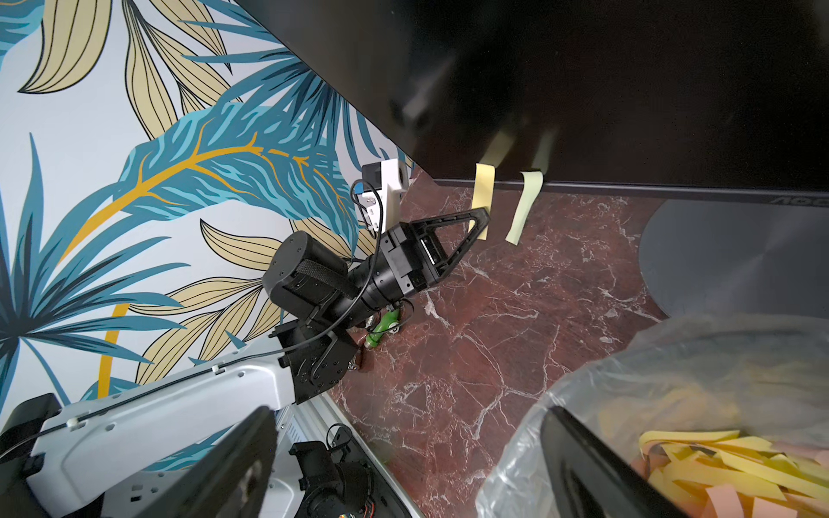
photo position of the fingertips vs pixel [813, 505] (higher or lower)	Higher
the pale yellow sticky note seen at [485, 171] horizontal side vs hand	Right
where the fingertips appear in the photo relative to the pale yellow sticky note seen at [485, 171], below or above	Below
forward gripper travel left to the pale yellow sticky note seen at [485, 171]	246 millimeters
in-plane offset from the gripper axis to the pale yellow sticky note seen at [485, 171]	Right 78 millimeters / up 25 millimeters
